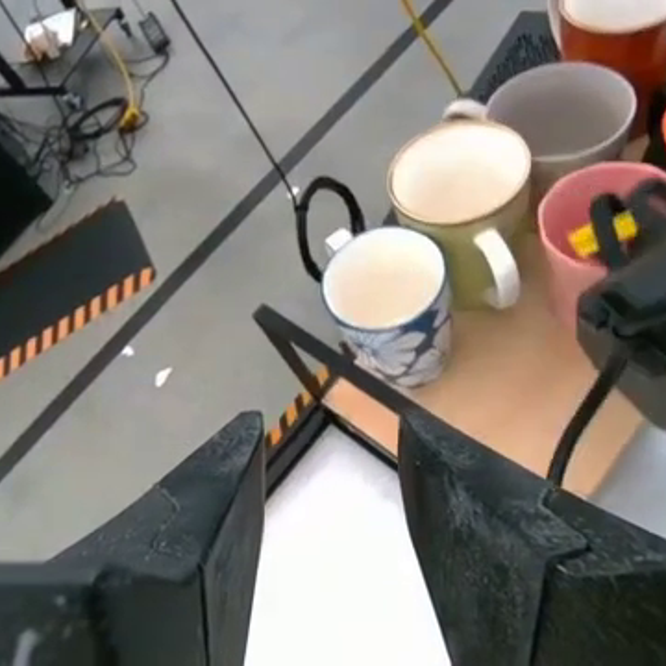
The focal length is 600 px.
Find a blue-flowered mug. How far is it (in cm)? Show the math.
Position in the image: (383, 283)
Endpoints: (329, 311), (449, 305)
Size in pixels = √((449 - 329)² + (311 - 305)²) = 120 px
Real size ≈ 7.7 cm
Distance from the camera = focal length × real size / size in pixels = 600 × 7.7 / 120 = 38.5 cm
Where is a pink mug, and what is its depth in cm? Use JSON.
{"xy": [609, 176], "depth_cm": 38.7}
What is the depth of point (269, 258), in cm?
181.6
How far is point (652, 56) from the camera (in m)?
0.419
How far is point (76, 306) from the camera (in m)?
2.013
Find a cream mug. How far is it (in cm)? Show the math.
Position in the image: (457, 176)
Endpoints: (453, 296), (461, 119)
Size in pixels = √((461 - 453)² + (296 - 119)²) = 177 px
Real size ≈ 12.6 cm
Distance from the camera = focal length × real size / size in pixels = 600 × 12.6 / 177 = 42.7 cm
